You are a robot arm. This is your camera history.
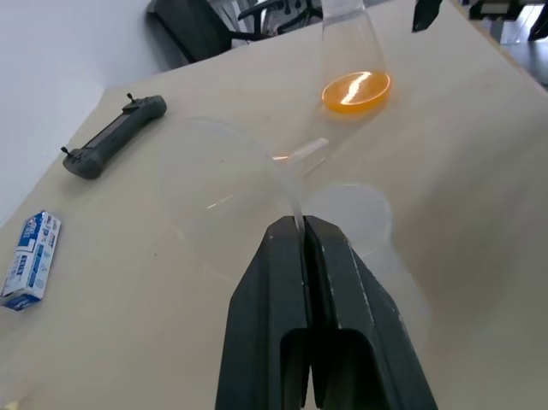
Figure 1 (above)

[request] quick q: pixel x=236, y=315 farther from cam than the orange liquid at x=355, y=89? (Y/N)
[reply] N.
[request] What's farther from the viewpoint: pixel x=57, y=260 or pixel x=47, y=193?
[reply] Pixel x=47, y=193.
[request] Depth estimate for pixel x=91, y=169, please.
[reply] 0.566 m.
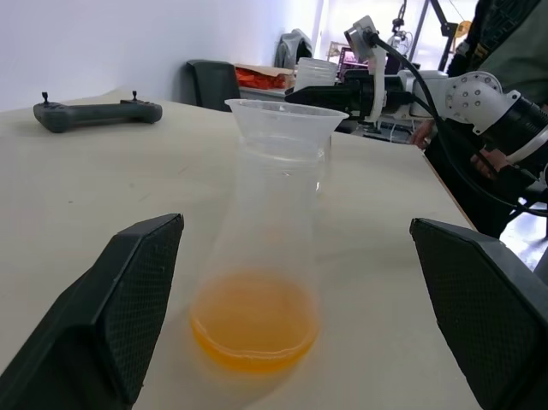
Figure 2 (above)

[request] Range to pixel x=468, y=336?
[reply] 0.073 m.
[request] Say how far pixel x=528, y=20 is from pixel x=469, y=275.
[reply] 1.059 m.
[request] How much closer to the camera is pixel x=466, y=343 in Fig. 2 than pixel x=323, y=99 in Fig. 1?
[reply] 0.409 m.
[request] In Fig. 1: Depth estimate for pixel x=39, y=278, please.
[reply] 0.424 m.
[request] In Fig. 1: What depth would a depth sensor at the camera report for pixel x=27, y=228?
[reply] 0.475 m.
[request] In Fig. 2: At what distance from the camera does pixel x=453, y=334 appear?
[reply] 0.079 m.
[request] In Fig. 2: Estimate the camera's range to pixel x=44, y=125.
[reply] 0.530 m.
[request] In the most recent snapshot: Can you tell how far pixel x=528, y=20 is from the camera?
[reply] 0.818 m.
